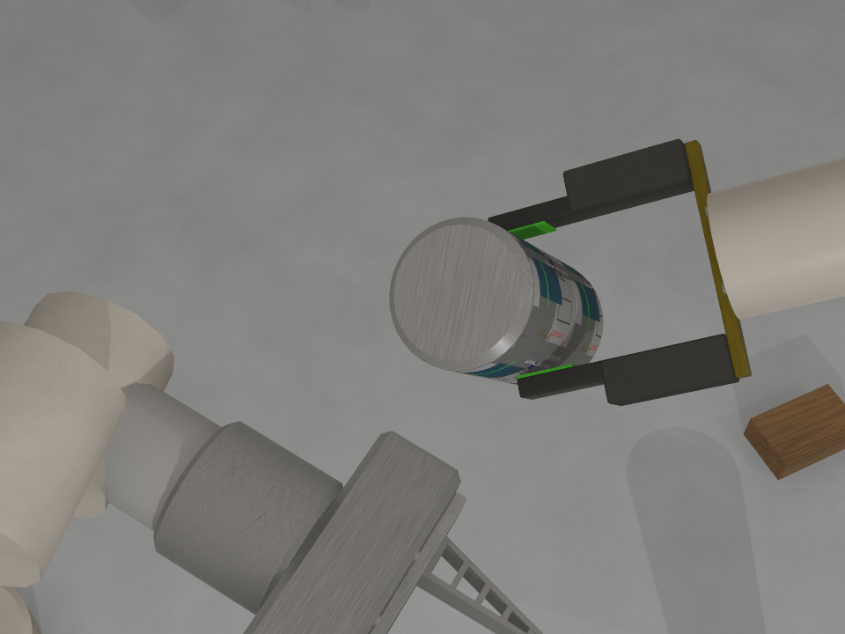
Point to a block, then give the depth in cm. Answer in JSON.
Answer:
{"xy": [799, 431], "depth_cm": 81.0}

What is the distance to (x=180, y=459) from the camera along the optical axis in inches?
19.79

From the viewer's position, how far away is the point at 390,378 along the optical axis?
857 mm

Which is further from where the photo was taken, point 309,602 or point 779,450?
point 779,450

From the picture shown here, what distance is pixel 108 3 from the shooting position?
111.2 centimetres

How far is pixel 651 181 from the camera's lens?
0.516 metres

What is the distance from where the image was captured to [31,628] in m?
0.706

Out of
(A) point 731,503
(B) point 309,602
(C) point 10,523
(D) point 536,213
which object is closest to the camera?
(C) point 10,523

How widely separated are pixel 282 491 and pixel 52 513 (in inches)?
3.93

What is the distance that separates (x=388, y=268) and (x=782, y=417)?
1.041ft

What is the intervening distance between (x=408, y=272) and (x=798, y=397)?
43.1cm

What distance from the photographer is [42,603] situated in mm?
749

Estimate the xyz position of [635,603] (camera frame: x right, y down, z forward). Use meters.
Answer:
(0.138, 0.186, 0.754)

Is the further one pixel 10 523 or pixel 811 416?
pixel 811 416

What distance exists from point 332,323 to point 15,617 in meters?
0.309

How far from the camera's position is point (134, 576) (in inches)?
29.97

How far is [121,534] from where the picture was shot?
779 millimetres

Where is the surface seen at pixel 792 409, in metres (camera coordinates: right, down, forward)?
(0.261, 0.065, 0.820)
